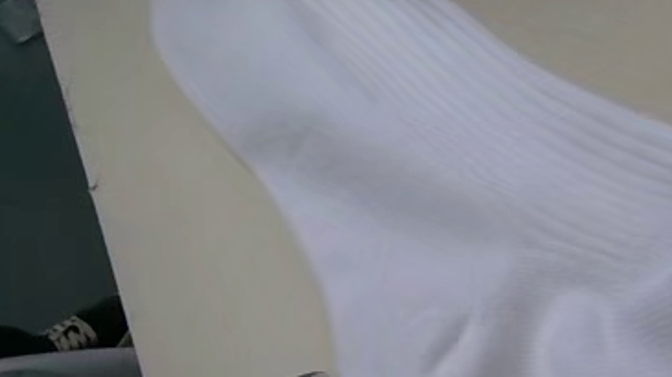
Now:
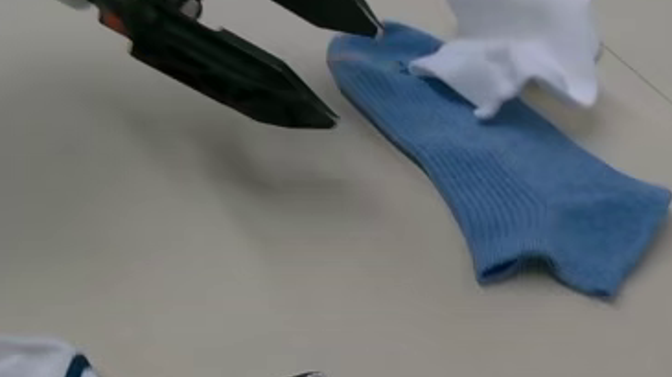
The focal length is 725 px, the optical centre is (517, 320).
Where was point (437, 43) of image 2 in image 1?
out of view
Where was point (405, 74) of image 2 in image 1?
out of view
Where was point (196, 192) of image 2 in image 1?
out of view
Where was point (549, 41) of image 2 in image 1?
out of view
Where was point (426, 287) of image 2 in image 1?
out of view
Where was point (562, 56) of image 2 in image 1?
out of view
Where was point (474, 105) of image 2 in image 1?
out of view
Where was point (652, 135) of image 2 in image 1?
out of view
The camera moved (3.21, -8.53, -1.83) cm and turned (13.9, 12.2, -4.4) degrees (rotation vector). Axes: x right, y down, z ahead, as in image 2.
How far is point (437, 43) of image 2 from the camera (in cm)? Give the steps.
Same point in image 1: out of view, so can't triangulate
Depth by eye ≈ 35.6 cm
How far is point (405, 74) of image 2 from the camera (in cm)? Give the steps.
Same point in image 1: out of view, so can't triangulate
Depth by eye ≈ 34.5 cm
